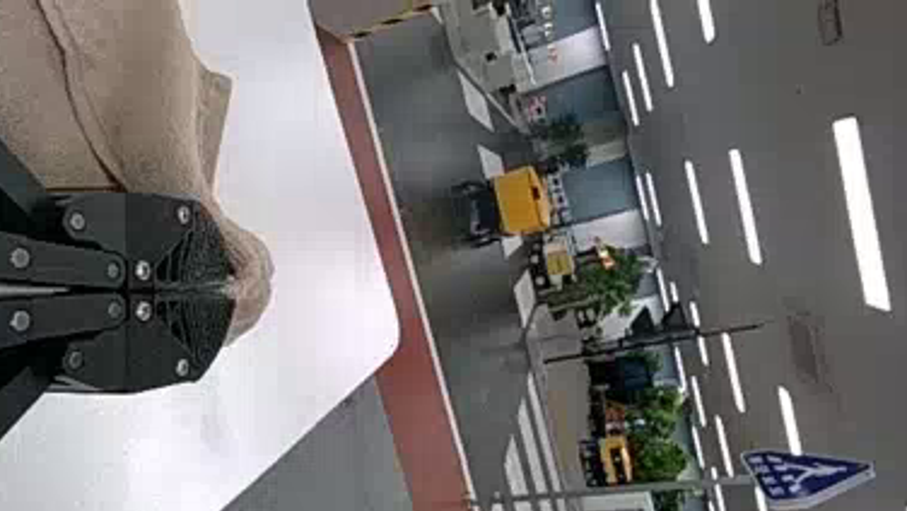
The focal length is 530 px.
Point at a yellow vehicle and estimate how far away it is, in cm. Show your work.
Location: (507, 198)
Endpoints: (468, 216), (549, 195)
Span in pixels = sqrt((549 - 468)**2 + (216 - 195)**2) = 84 px
Actual span ~ 76.0 cm
Distance from the camera = focal length * actual span / span in pixels = 530 * 76.0 / 84 = 479.5 cm
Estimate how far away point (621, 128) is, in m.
12.41
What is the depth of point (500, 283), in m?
5.90
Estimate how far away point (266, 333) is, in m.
0.37
